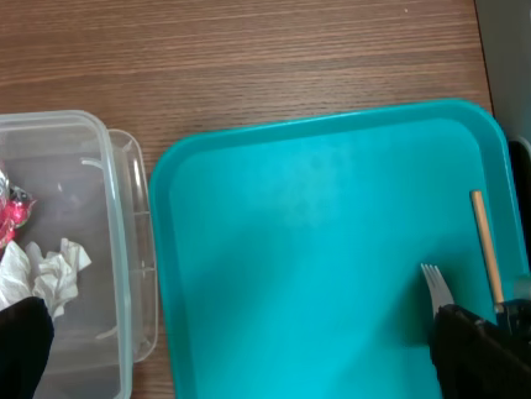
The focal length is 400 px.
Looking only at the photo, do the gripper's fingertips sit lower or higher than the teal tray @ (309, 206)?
The gripper's fingertips are lower in the photo.
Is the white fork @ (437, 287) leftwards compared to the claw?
Nope.
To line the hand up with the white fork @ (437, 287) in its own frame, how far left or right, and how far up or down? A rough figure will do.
It's 16 centimeters right and 16 centimeters down.
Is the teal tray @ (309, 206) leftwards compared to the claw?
Nope.
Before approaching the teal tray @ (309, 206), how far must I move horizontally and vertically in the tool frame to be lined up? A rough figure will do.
Go 6 centimeters right and 10 centimeters down.
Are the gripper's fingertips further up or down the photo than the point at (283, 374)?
The gripper's fingertips are further up in the photo.
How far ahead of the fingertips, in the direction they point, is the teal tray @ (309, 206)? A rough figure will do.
About 23 centimeters along the axis.
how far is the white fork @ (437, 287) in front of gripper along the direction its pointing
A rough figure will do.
Around 19 centimeters forward.
